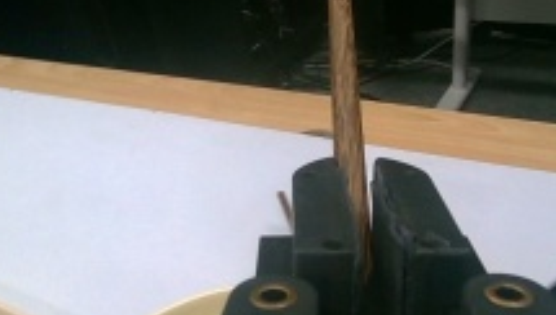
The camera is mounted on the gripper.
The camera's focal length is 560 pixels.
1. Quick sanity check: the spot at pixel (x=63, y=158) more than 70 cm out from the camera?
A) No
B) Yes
A)
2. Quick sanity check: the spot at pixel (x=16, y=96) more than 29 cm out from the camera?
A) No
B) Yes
B)
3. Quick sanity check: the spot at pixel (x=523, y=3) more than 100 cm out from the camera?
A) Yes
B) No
A)
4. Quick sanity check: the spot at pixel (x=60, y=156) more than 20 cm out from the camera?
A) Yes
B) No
A)
